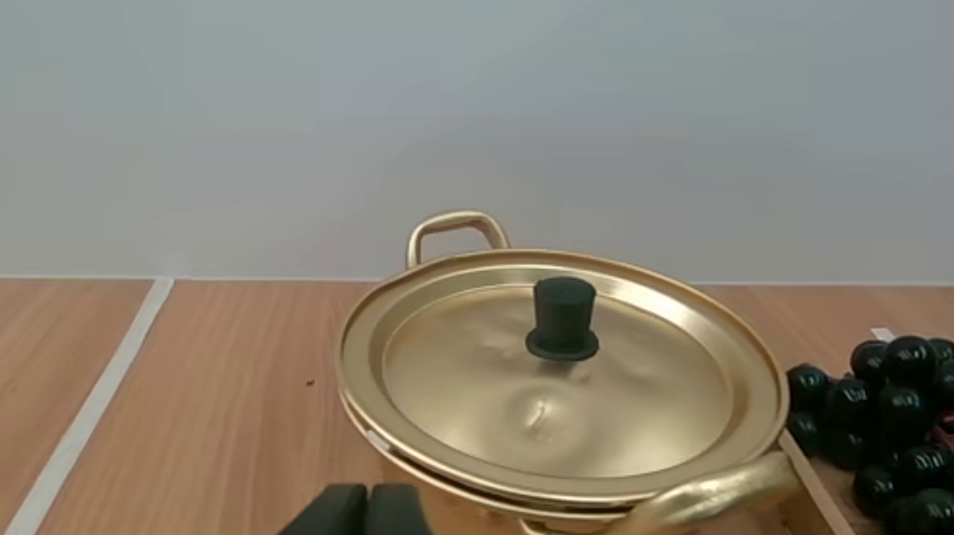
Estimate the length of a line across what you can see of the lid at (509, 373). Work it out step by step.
Real size ≈ 16.5 cm
Edge pixels: (338, 353), (785, 406)
Size in the image = √((785 − 338)² + (406 − 353)²) = 450 px
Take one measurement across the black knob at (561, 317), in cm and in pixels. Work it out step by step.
Real size ≈ 3.1 cm
Edge pixels: (561, 277), (561, 360)
Size in the image = 360 − 277 = 83 px
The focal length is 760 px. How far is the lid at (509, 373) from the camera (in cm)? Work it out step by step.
Distance from the camera = focal length × real size ÷ size in the image = 760 × 16.5 ÷ 450 = 27.9 cm
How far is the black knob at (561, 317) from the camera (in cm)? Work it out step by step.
Distance from the camera = focal length × real size ÷ size in the image = 760 × 3.1 ÷ 83 = 28.4 cm
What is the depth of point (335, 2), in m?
0.407
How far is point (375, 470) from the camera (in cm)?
34.2
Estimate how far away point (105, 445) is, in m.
0.350
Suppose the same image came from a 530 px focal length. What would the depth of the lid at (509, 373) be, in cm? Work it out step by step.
Distance from the camera = focal length × real size ÷ size in the image = 530 × 16.5 ÷ 450 = 19.4 cm
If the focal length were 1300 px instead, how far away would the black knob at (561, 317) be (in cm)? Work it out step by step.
Distance from the camera = focal length × real size ÷ size in the image = 1300 × 3.1 ÷ 83 = 48.6 cm
